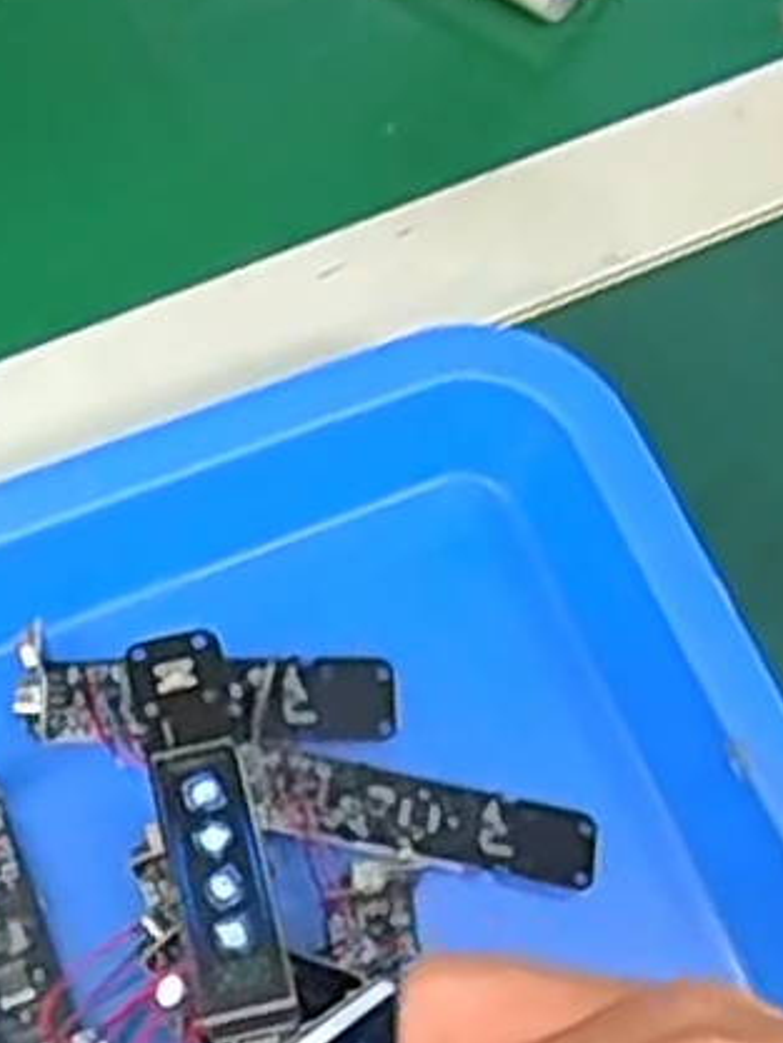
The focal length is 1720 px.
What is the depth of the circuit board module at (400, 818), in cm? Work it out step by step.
Opposite edges: (249, 783), (596, 861)
Physical size: about 7.4 cm
Size in the image = sqrt((596 - 249)^2 + (861 - 783)^2) = 356 px
Depth = focal length * physical size / size in the image = 1720 * 7.4 / 356 = 35.8 cm
